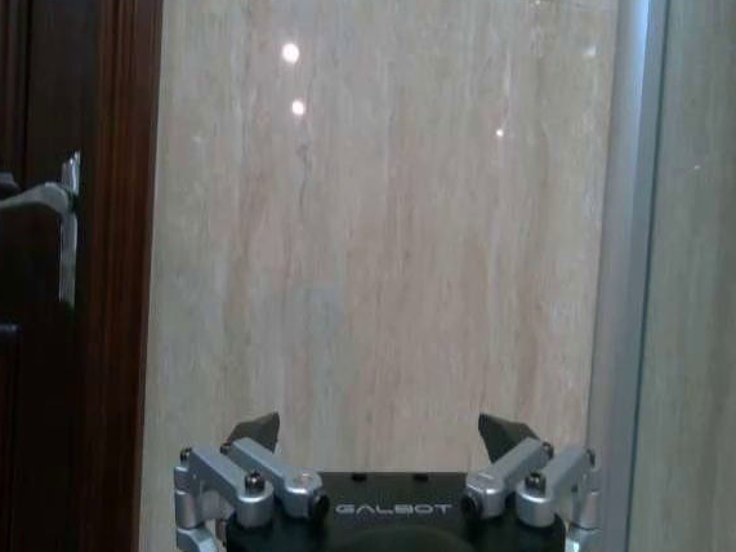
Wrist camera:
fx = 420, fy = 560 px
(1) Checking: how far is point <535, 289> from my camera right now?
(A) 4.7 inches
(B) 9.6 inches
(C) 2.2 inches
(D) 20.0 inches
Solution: D
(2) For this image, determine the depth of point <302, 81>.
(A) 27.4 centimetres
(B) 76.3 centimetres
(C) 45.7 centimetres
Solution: C
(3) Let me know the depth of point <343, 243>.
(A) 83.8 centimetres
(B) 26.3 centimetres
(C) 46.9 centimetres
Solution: C
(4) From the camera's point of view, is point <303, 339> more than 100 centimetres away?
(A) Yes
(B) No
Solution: B
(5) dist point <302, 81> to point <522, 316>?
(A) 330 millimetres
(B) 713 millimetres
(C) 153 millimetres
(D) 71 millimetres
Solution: A
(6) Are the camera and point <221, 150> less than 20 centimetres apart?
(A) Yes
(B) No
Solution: B
